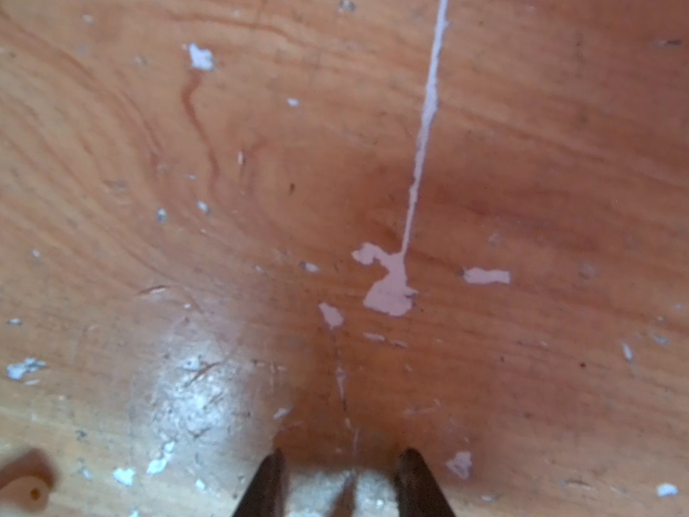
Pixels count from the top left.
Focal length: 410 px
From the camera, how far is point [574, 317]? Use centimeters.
9.1 cm.
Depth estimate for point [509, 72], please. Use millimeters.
79 mm.
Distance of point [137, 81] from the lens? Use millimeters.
79 mm.
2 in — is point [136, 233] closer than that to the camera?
No.
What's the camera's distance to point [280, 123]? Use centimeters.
8.1 cm.
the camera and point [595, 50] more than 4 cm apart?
Yes.
